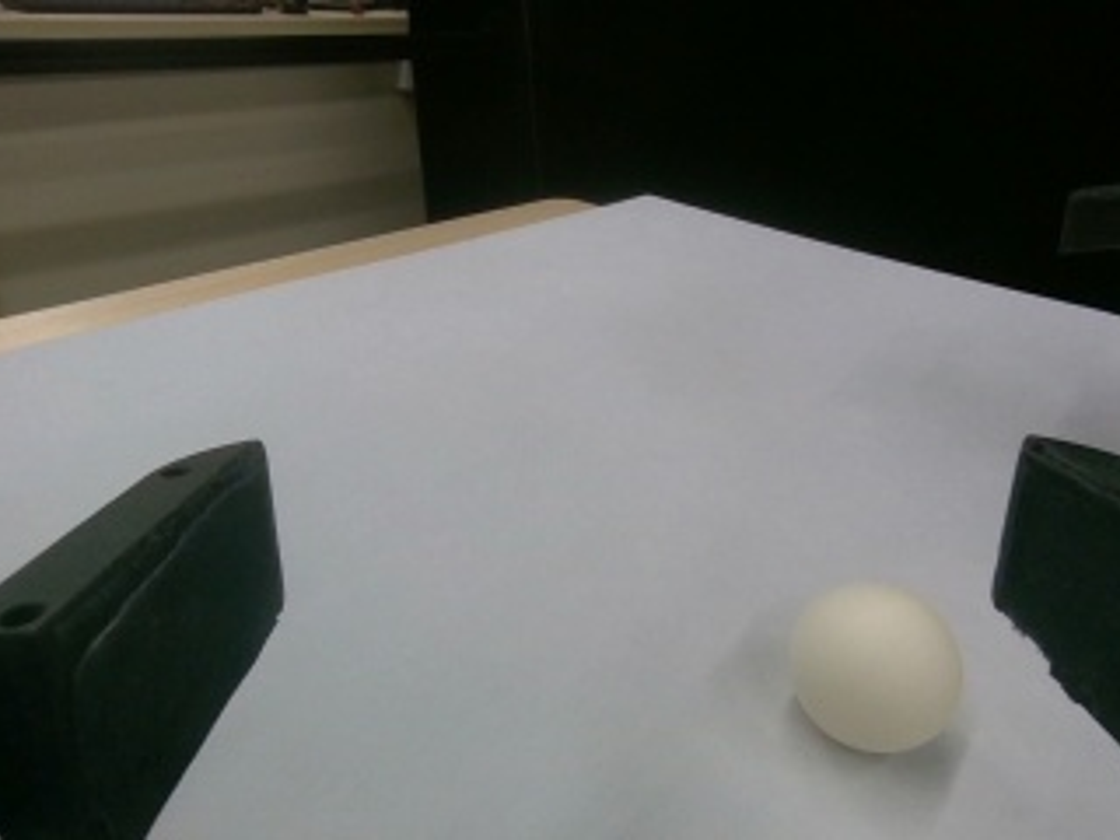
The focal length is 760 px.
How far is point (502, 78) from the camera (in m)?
1.356
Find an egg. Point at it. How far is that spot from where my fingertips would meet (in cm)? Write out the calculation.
Where the fingertips would meet: at (625, 471), depth ≈ 11.4 cm
Egg: at (876, 670), depth ≈ 17.6 cm
Forward = object depth - fingertip depth = 17.6 - 11.4 = 6.2 cm
Right of the fingertips ≈ 6.4 cm
Down from the fingertips ≈ 5.0 cm
Total distance = sqrt(forward^2 + right^2 + down^2) = sqrt(6.2^2 + 6.4^2 + 5.0^2) = 10.2 cm
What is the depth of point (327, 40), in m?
1.400
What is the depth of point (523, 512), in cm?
26.9
